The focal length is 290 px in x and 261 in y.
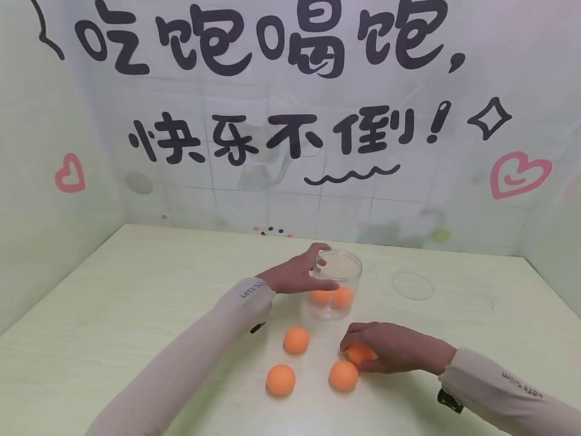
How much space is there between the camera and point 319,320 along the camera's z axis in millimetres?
522

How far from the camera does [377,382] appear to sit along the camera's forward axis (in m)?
0.42

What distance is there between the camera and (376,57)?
47.5 cm

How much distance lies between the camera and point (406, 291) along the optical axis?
586mm

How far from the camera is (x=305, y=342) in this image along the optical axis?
1.529 feet

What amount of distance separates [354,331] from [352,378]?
69 mm

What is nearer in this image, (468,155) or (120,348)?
(120,348)

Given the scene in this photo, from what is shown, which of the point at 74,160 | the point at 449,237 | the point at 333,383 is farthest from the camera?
the point at 449,237

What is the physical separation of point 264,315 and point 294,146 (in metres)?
0.36

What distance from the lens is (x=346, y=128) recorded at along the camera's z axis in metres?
0.56

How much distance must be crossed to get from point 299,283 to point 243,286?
3.64 inches

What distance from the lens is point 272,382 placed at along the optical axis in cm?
40.3

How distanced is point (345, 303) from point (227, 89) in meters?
0.48

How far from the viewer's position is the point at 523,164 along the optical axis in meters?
0.57

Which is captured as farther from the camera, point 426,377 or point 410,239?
point 410,239

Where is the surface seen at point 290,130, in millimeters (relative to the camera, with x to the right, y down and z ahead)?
(1, -189, 567)

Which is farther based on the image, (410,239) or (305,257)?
(410,239)

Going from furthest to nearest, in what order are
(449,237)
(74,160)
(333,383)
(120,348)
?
(449,237) > (74,160) > (120,348) > (333,383)

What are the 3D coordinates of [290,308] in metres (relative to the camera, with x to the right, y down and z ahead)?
(-0.001, 0.185, 0.537)

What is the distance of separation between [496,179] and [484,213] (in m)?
0.09

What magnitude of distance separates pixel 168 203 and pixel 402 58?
0.58 metres

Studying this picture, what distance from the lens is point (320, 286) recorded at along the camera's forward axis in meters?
0.45

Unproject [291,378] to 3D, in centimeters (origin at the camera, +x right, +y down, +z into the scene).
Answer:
(0.1, 24.8, 40.7)
